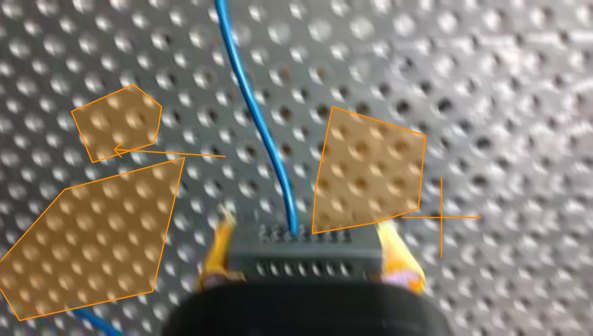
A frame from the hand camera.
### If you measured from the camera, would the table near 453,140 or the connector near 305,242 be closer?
The connector.

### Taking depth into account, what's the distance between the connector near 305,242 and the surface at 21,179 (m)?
0.207 m.

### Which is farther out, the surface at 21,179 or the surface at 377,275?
The surface at 21,179.

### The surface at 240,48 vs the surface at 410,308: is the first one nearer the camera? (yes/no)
No.

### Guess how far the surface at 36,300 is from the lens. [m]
0.271 m.

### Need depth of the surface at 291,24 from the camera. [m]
0.206 m.

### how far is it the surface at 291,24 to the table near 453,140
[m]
0.099 m.

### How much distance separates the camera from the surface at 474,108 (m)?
0.208 m.

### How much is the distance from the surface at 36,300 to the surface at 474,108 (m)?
0.286 m.

